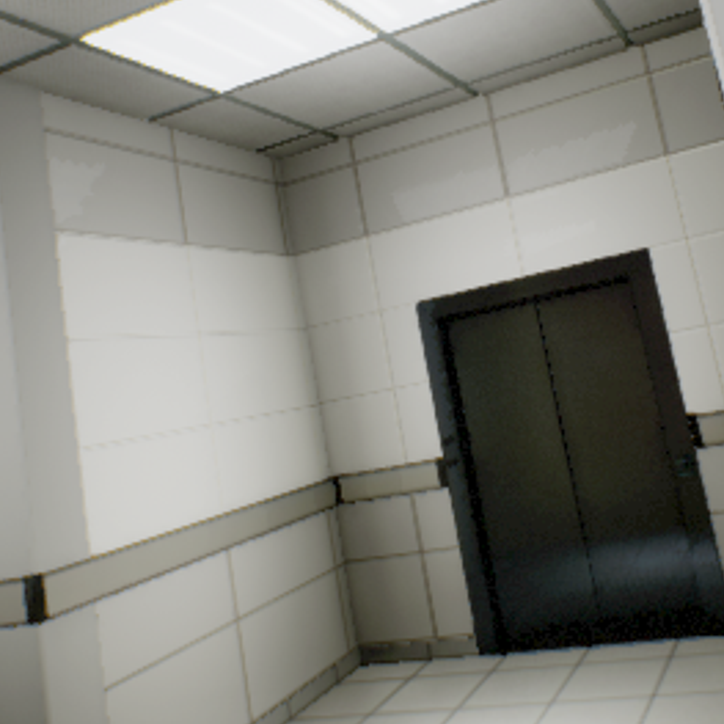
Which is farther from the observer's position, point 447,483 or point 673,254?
point 447,483

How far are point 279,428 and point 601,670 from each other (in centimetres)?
225

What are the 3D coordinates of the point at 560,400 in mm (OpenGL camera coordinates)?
(1214, -208, -5295)

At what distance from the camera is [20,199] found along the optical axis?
13.3 feet

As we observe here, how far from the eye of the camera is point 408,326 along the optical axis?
563 centimetres

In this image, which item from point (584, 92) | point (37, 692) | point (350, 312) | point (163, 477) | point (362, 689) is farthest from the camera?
point (350, 312)

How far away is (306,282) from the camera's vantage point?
5.98 meters

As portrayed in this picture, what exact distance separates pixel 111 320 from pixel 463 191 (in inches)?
87.3

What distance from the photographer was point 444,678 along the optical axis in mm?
5233

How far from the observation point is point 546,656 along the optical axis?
517 cm

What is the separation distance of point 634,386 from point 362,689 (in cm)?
231

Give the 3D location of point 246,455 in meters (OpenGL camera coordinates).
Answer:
(-0.61, -0.48, -5.23)

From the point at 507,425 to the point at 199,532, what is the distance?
1.89 metres

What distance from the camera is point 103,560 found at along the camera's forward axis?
4191mm

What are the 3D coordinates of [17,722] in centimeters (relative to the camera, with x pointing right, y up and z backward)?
(-130, -136, -396)

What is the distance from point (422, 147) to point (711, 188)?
1839mm

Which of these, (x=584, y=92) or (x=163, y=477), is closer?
(x=163, y=477)

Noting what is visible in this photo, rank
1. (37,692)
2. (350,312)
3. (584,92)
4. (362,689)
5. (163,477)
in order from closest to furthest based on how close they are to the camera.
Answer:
1. (37,692)
2. (163,477)
3. (584,92)
4. (362,689)
5. (350,312)

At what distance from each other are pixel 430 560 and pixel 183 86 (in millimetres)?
3141

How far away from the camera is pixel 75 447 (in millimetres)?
4162

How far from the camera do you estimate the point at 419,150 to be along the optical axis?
5530mm

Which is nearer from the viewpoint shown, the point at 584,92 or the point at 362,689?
the point at 584,92

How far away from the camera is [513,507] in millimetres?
5473
